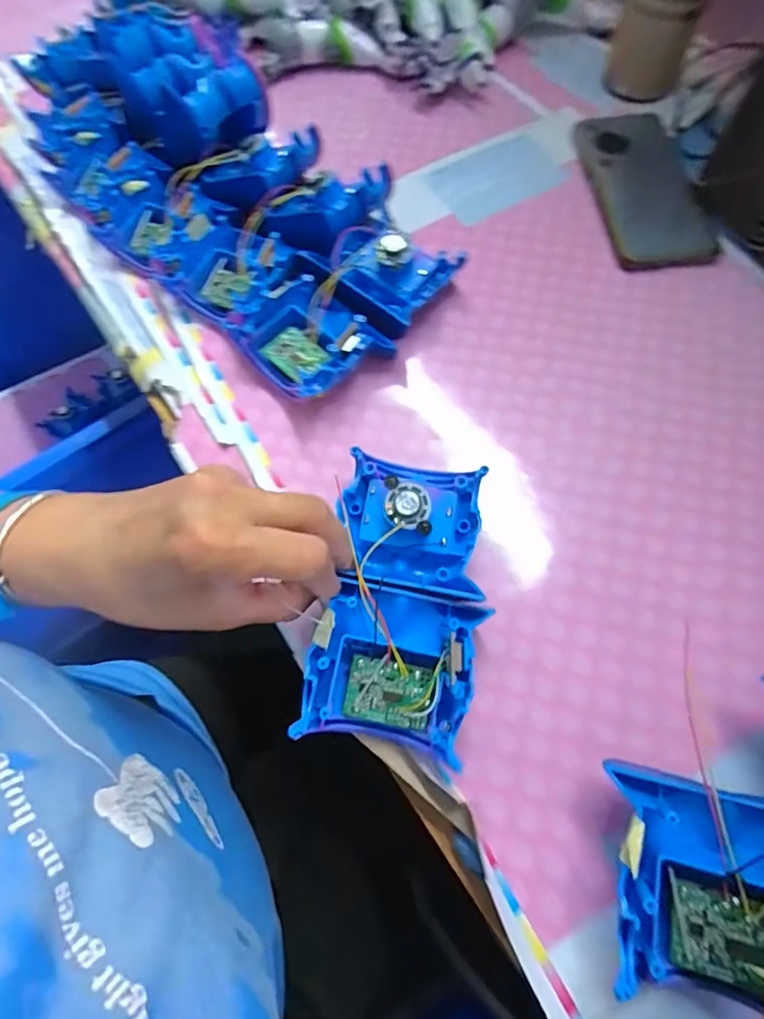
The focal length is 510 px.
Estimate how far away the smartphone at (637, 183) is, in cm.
41.4
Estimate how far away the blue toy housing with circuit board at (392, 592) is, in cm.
27.6
